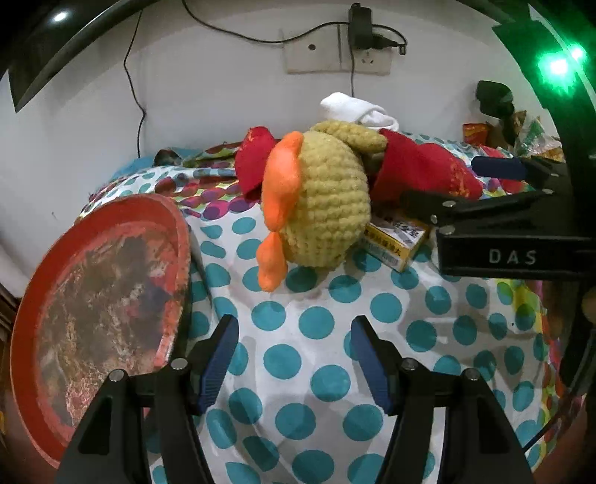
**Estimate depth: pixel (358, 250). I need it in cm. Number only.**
18.9

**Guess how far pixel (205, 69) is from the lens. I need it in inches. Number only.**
9.7

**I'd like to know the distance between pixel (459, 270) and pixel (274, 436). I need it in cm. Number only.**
13.2

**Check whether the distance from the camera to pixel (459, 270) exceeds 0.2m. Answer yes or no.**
No.

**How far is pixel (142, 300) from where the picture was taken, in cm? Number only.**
17.3

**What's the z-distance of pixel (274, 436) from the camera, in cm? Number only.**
10.5

